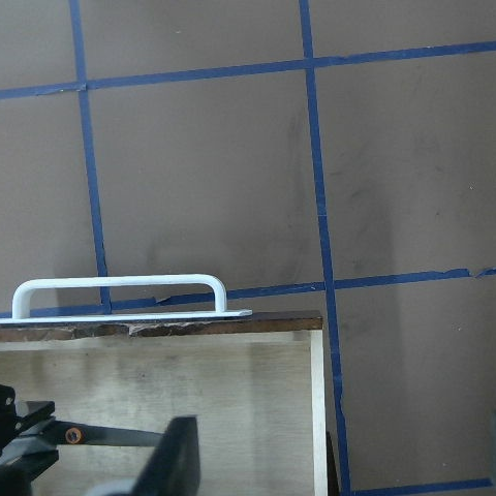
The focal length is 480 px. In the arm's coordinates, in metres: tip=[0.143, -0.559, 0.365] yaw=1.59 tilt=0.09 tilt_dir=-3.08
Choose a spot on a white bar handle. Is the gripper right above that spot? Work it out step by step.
White bar handle: at (24, 291)
Where the gripper would land: (323, 328)
Gap right in the image ~ -0.233 m
Gap up in the image ~ 0.029 m
Image right, in the arm's axes = (cos(yaw), sin(yaw)) = (cos(1.59), sin(1.59)) = (-0.019, 1.000)
Image up, in the arm's axes = (-sin(yaw), cos(yaw)) = (-1.000, -0.019)
Move = gap right * image right + gap up * image up = -0.233 * (-0.019, 1.000) + 0.029 * (-1.000, -0.019) = (-0.025, -0.234) m
Target = tip + move = (0.143, -0.559) + (-0.025, -0.234) = (0.118, -0.793) m
Distance to move = sqrt((-0.025)**2 + (-0.234)**2) = 0.235 m
Lined up (within 0.02 m)? 0.235 >= 0.02, so no
